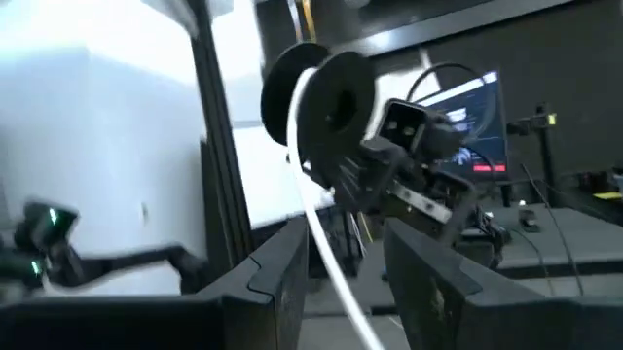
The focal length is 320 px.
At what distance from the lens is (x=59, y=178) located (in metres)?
2.467

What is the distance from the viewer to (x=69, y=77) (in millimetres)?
2395

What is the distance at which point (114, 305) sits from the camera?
1.33 inches

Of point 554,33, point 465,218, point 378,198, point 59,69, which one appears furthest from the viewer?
point 554,33

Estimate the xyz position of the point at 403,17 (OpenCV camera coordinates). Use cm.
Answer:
(84.8, -157.3, 309.3)

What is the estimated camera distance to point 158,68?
2.912 meters

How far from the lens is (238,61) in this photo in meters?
3.452

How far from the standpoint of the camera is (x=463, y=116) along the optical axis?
1.024 m

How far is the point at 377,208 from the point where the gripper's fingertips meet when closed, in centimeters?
14.9

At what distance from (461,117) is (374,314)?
0.682 metres

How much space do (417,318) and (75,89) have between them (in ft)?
10.080

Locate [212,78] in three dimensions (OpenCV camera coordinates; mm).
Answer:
(-180, -168, 538)

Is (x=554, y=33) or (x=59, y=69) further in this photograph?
(x=554, y=33)

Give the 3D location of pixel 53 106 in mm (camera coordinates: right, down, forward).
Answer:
(-2064, -542, 2426)

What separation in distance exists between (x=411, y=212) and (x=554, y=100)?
3.342 meters

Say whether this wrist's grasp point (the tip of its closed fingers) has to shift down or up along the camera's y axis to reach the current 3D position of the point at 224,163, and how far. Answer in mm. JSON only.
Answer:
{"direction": "up", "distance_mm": 40}

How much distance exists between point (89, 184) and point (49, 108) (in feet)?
2.186

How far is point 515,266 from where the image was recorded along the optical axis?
2.590ft

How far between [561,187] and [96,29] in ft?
10.623

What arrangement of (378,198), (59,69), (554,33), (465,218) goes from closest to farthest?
(465,218) < (378,198) < (59,69) < (554,33)

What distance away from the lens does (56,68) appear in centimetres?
240.1

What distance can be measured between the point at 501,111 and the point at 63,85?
2957 millimetres

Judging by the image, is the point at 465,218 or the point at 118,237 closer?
the point at 465,218

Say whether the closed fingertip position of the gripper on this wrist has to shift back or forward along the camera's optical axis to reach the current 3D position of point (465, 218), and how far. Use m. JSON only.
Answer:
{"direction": "forward", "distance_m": 0.106}

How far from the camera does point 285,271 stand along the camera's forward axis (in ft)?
0.219

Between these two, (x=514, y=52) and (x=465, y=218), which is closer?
(x=465, y=218)

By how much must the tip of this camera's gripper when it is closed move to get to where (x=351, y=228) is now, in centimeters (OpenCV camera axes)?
(35.6, 54.9, 326.3)
